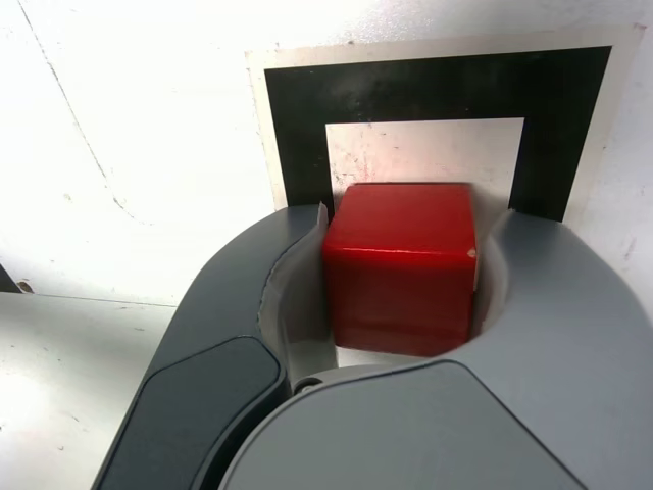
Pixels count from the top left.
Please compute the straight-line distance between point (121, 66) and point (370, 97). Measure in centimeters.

approximately 8.6 centimeters

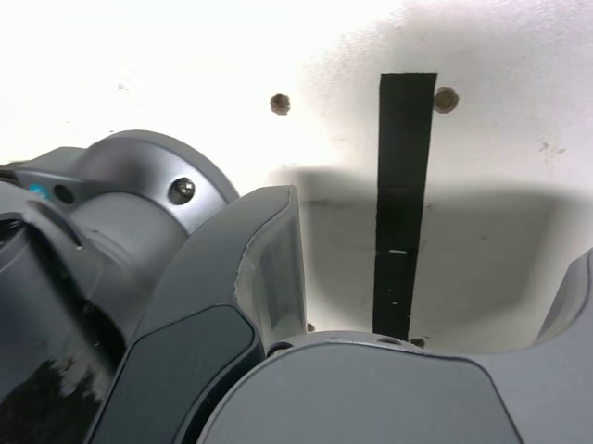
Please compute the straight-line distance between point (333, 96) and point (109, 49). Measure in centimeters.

approximately 10.2 centimeters

